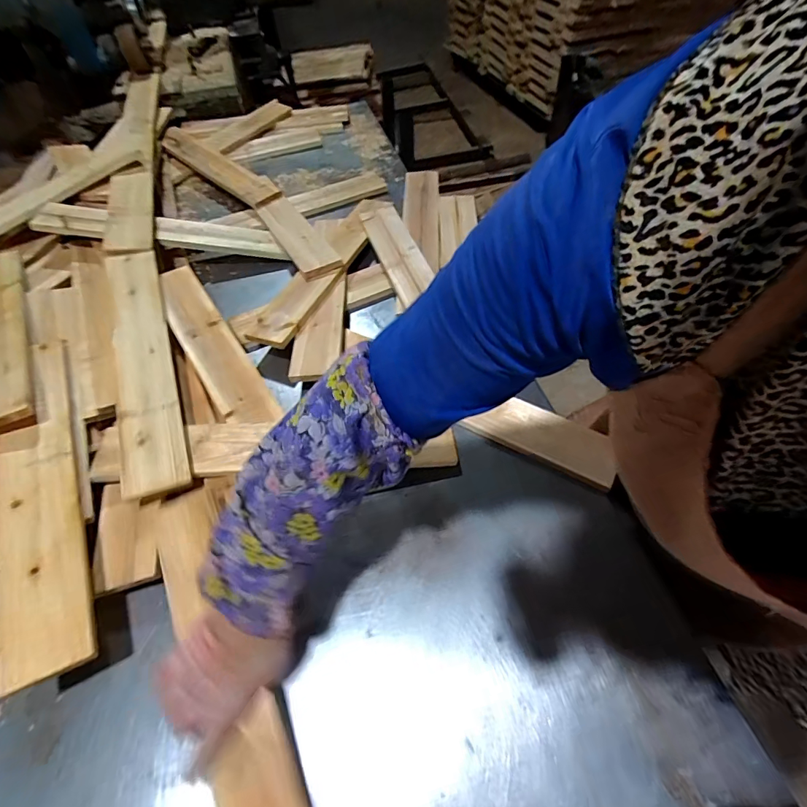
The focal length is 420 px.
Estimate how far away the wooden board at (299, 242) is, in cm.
88.2
